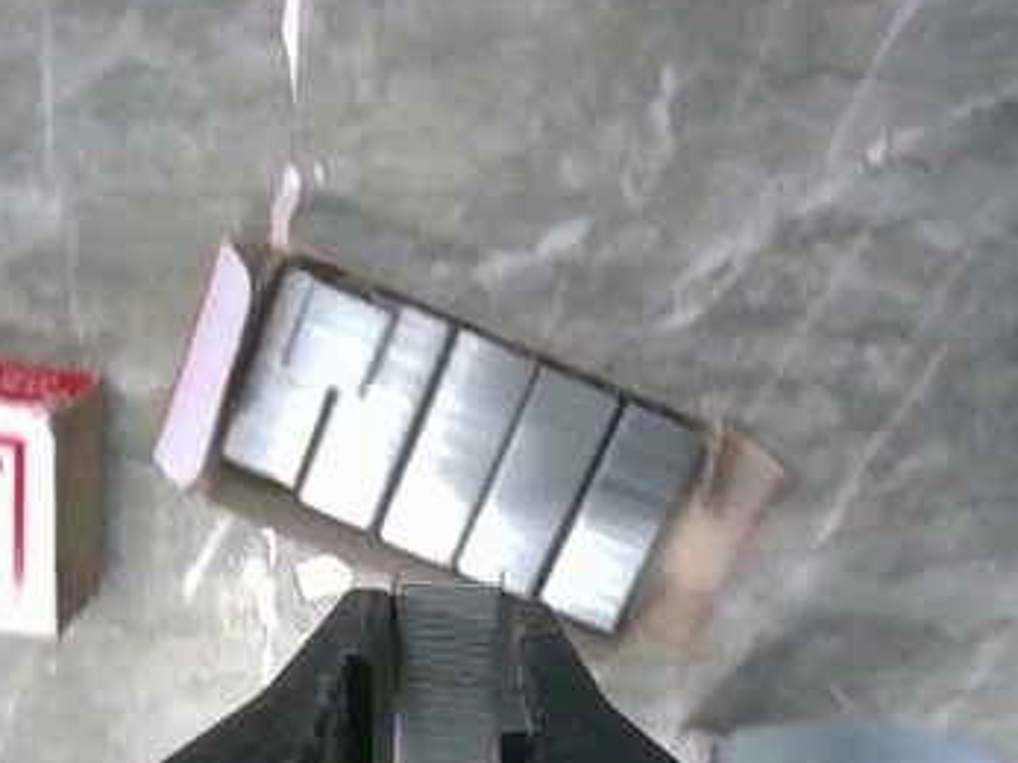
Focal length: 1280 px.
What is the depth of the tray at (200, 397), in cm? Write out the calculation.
Actual size ≈ 8.8 cm
Edge pixels: (187, 349), (727, 571)
Size in the image = √((727 − 187)² + (571 − 349)²) = 584 px
Depth = focal length × actual size ÷ size in the image = 1280 × 8.8 ÷ 584 = 19.3 cm
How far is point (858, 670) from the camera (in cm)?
20.4
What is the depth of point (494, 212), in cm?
18.7
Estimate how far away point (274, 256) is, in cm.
17.7
